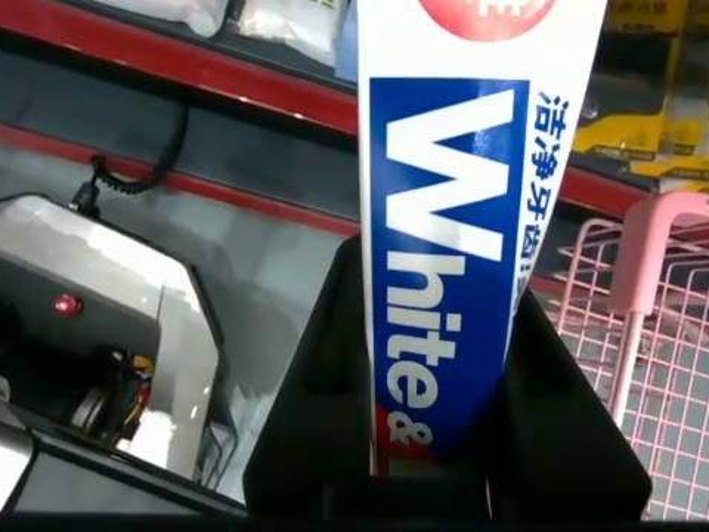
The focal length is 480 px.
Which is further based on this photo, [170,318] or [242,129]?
[242,129]

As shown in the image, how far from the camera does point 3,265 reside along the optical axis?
701 mm

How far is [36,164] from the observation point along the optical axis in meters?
0.859

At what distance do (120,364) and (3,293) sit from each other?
0.188 meters

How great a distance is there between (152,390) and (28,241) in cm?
27.5

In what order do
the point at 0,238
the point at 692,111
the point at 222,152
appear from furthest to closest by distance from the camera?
1. the point at 222,152
2. the point at 0,238
3. the point at 692,111

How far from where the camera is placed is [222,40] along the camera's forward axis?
0.464 metres

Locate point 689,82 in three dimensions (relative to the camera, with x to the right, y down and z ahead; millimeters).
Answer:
(347, -191, 480)

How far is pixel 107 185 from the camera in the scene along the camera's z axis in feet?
2.837

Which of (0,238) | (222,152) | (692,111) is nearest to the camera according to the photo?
(692,111)

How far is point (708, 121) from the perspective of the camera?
474mm

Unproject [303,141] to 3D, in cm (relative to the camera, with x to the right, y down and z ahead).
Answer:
(-9.0, -22.3, 86.8)

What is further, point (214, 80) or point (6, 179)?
point (6, 179)

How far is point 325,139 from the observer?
2.934ft

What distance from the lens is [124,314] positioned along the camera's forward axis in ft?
2.385

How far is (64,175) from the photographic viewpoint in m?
0.863

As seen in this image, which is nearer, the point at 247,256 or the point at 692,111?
the point at 692,111

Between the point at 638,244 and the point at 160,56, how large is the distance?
456mm

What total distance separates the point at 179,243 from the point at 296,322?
0.261 meters

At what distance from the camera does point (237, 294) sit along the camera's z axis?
3.017 ft

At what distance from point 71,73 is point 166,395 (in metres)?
0.565

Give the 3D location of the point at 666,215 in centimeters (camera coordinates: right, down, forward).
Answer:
(18.1, -2.9, 26.9)

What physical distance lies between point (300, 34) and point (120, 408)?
0.599 metres
